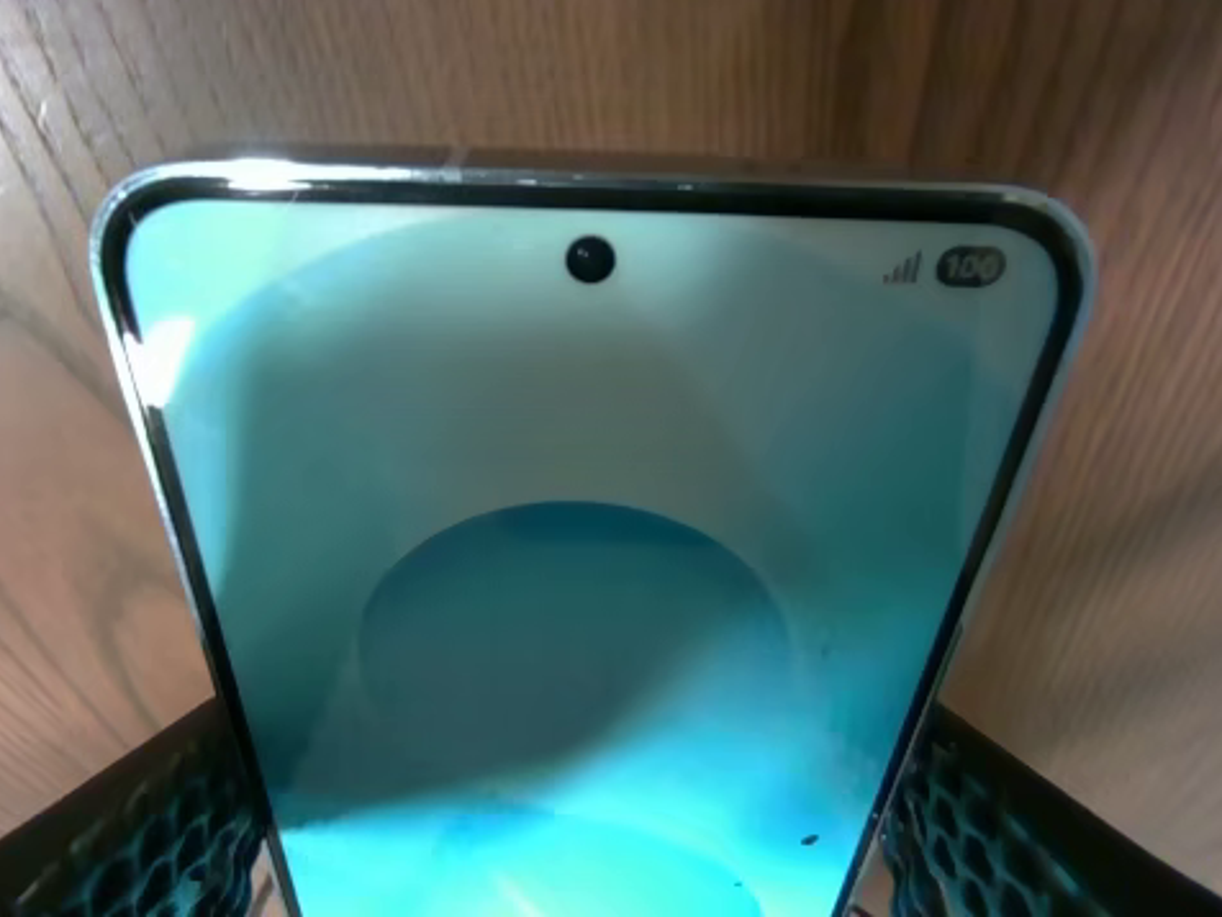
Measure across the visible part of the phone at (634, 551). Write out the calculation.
Actual size ~ 7.2 cm
Endpoints: (169, 533), (982, 565)
Size in the image = sqrt((982 - 169)**2 + (565 - 533)**2) = 814 px
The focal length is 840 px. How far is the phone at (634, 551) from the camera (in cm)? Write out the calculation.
Distance = focal length * actual size / size in the image = 840 * 7.2 / 814 = 7.4 cm
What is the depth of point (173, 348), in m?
0.065
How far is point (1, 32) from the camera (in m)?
0.156
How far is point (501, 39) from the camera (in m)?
0.166
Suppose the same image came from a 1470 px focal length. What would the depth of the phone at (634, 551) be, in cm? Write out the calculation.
Distance = focal length * actual size / size in the image = 1470 * 7.2 / 814 = 13.0 cm
